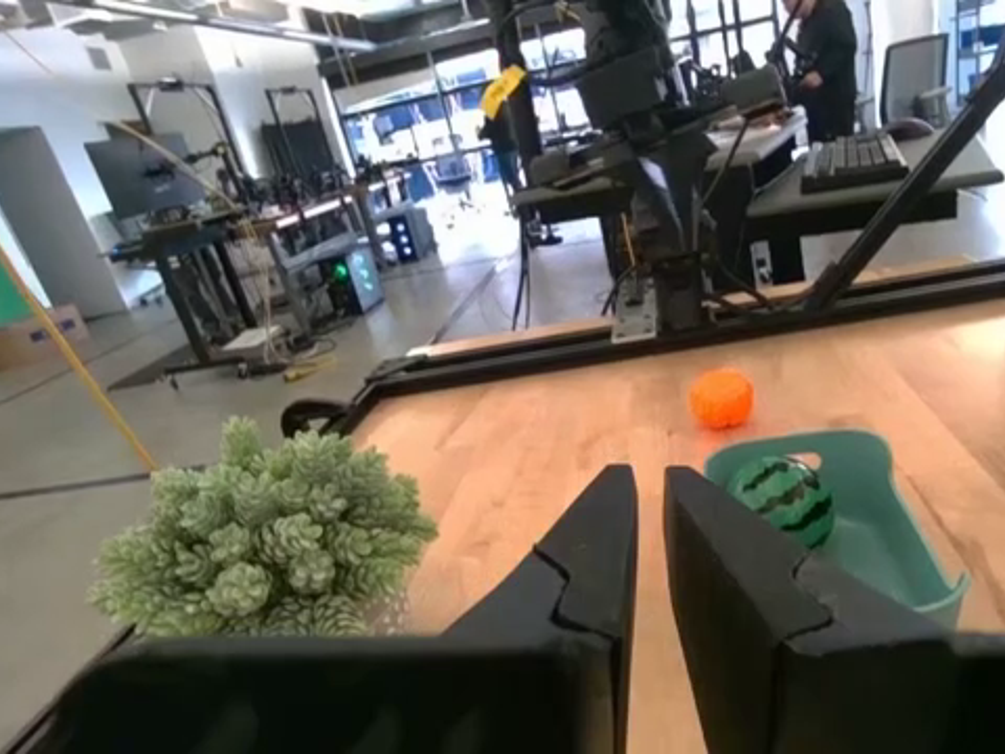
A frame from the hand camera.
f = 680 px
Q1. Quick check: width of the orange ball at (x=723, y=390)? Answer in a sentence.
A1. The width across the orange ball at (x=723, y=390) works out to 0.049 m.

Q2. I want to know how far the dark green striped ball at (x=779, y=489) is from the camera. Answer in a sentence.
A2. The camera's distance to the dark green striped ball at (x=779, y=489) comes out to 0.348 m.

